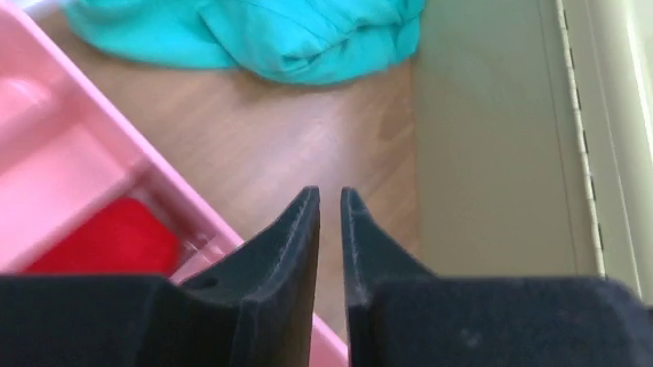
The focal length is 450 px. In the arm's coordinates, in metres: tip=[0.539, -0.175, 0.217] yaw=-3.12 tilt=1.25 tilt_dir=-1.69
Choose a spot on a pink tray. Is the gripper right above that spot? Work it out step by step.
Pink tray: at (58, 145)
Going straight down, the gripper lands at: (234, 252)
Gap right in the picture ≈ -0.121 m
Gap up in the picture ≈ 0.063 m
Picture right, in the arm's axes = (cos(yaw), sin(yaw)) = (cos(-3.12), sin(-3.12)) = (-1.000, -0.022)
Picture up, in the arm's axes = (-sin(yaw), cos(yaw)) = (0.022, -1.000)
Move = gap right × picture right + gap up × picture up = -0.121 × (-1.000, -0.022) + 0.063 × (0.022, -1.000) = (0.122, -0.060) m
Target = tip + move = (0.539, -0.175) + (0.122, -0.060) = (0.661, -0.235) m
Distance to move = √(0.122² + (-0.060)²) = 0.136 m
Lined up (within 0.02 m)? 0.136 ≥ 0.02, so no
